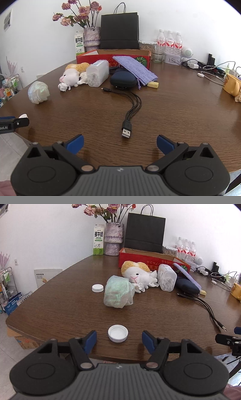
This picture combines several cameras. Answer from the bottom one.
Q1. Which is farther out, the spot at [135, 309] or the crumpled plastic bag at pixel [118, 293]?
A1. spot at [135, 309]

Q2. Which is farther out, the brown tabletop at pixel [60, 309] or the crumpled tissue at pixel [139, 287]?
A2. crumpled tissue

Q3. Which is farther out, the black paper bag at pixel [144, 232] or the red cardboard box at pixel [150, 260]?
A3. black paper bag

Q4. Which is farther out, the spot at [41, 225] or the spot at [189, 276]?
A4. spot at [41, 225]

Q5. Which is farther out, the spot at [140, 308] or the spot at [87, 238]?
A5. spot at [87, 238]

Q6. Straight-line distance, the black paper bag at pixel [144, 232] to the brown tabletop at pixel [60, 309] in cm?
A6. 68.9

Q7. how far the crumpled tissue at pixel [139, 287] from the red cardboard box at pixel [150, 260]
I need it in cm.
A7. 22.3

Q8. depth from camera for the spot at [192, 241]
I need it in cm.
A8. 65.6

